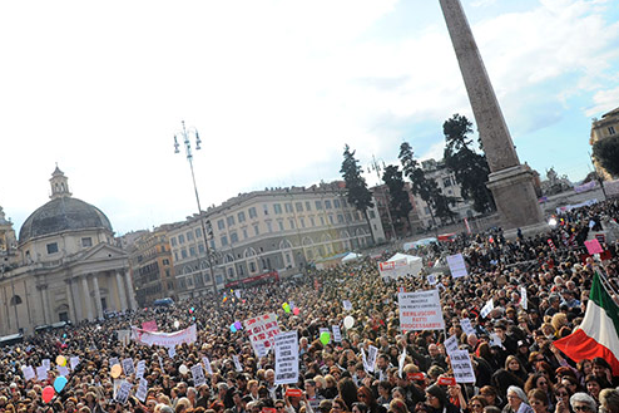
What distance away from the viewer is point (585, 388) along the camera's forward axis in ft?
20.7

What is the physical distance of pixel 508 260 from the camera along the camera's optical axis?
23.3 m

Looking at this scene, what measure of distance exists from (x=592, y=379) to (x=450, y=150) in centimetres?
5511

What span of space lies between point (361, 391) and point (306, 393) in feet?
5.89

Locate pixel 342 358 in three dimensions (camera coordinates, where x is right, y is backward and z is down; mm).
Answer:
(645, -10215, 3007)

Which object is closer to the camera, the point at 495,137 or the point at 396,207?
the point at 495,137

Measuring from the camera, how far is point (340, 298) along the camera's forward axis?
2624 cm

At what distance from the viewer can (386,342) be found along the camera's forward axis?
11.1m

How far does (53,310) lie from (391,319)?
2574 inches

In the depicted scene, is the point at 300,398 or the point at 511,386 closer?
the point at 511,386

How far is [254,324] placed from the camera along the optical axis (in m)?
13.0

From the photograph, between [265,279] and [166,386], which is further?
[265,279]

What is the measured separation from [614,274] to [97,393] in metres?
14.1

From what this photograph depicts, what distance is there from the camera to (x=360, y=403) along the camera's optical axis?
268 inches

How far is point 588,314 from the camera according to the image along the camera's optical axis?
708cm

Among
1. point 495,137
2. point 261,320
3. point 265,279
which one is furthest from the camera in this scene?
point 265,279

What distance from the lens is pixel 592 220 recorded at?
28323 mm

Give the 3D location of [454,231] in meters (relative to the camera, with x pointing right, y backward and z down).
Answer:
(15.28, -54.19, 2.60)

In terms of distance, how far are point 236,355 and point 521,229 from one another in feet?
49.6

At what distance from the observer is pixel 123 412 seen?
32.4 feet

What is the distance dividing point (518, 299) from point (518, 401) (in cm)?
783

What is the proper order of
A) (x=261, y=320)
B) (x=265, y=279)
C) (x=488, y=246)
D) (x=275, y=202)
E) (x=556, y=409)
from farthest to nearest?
(x=275, y=202) > (x=265, y=279) > (x=488, y=246) > (x=261, y=320) > (x=556, y=409)

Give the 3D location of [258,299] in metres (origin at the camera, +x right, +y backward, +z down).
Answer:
(-3.88, -38.15, 6.97)
